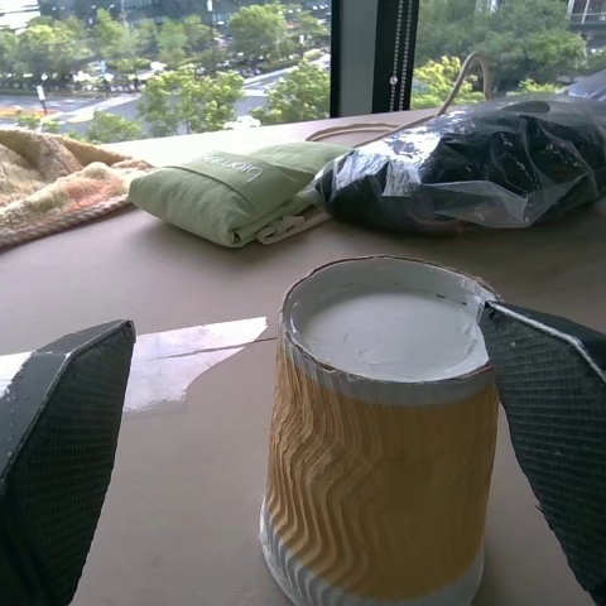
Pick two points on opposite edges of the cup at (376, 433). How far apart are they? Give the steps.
Physical size ≈ 5.5 cm
Endpoints: (273, 424), (493, 445)
Apparent size = √((493 − 273)² + (445 − 424)²) = 221 px
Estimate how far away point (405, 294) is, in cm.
13.6
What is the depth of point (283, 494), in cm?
13.6
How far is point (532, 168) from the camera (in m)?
0.304
